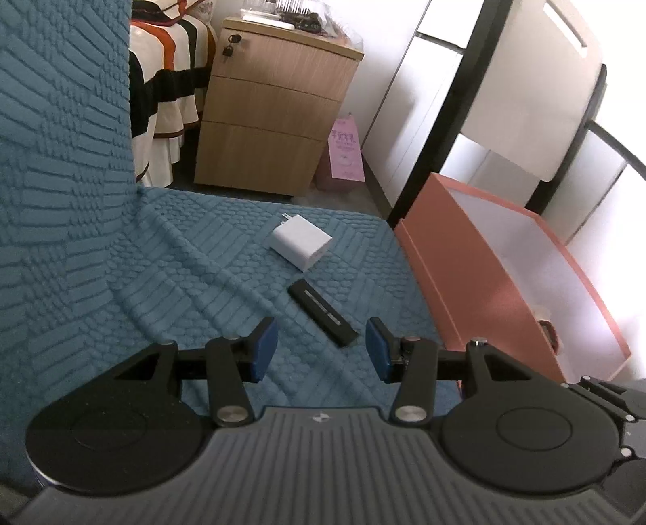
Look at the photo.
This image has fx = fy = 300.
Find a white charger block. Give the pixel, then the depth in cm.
(301,241), 32.9cm
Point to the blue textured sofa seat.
(210,275)
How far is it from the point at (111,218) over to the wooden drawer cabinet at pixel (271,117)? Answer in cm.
69.0cm
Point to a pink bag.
(343,154)
